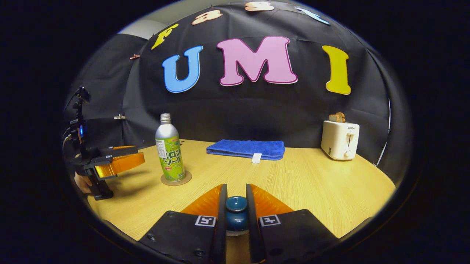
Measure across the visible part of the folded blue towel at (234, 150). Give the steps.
True size ≈ 37.6 cm
Edges: (206, 150), (284, 152)
Size in the image = √((284 − 206)² + (152 − 150)²) = 78 px
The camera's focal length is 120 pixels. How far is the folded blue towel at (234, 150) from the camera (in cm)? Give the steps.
Depth = focal length × true size / size in the image = 120 × 37.6 / 78 = 57.8 cm
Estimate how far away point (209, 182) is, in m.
0.303
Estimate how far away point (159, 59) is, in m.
0.586
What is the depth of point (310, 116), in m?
0.517
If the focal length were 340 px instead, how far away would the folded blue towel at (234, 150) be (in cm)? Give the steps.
Depth = focal length × true size / size in the image = 340 × 37.6 / 78 = 163.9 cm
